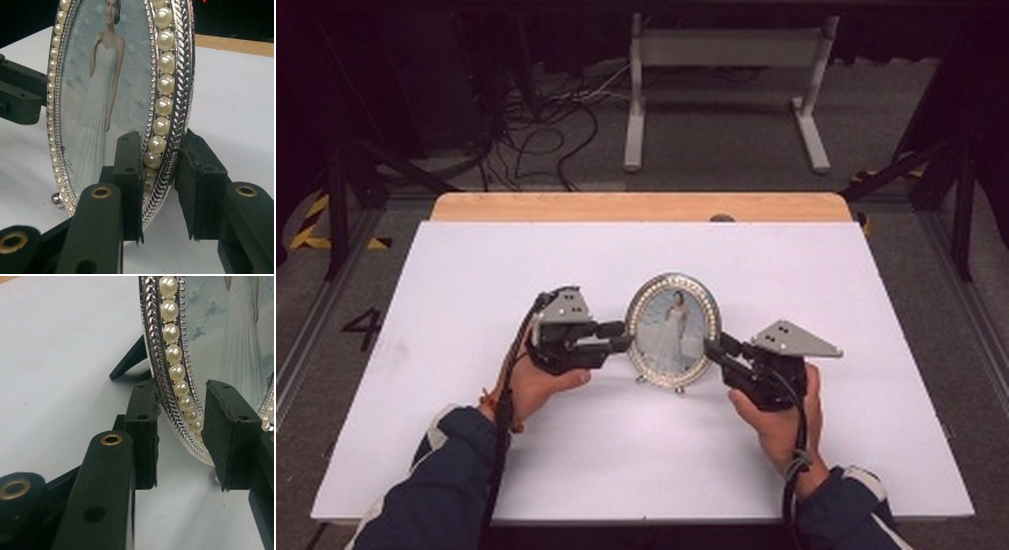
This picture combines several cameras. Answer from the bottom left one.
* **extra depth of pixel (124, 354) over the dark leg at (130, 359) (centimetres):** 3.3
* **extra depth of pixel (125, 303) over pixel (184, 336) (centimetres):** 21.1
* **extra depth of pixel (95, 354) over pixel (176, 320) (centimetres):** 15.3
